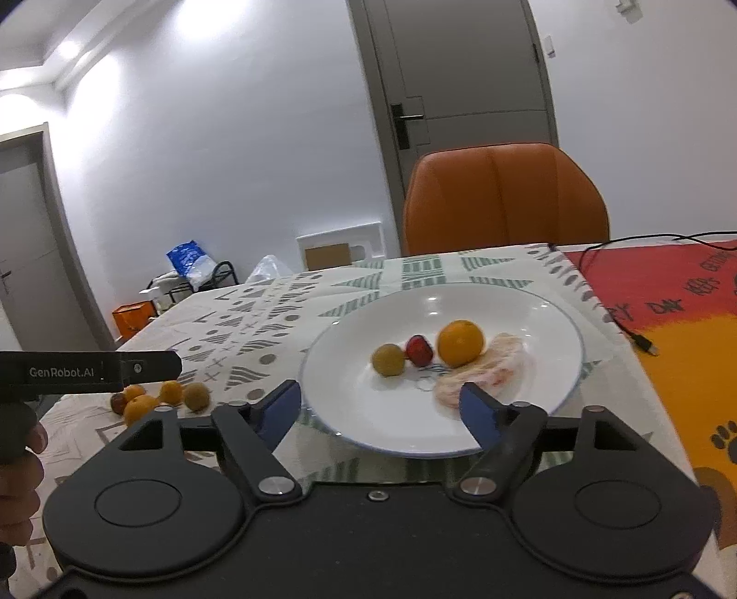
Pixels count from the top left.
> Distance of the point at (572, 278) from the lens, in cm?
approximately 33.1 cm
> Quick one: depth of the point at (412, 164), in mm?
approximately 1568 mm
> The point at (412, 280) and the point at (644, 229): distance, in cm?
approximately 95.2 cm
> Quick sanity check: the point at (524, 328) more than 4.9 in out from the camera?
yes
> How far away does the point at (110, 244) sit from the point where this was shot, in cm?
approximately 200.6 cm
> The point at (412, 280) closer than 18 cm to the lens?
no
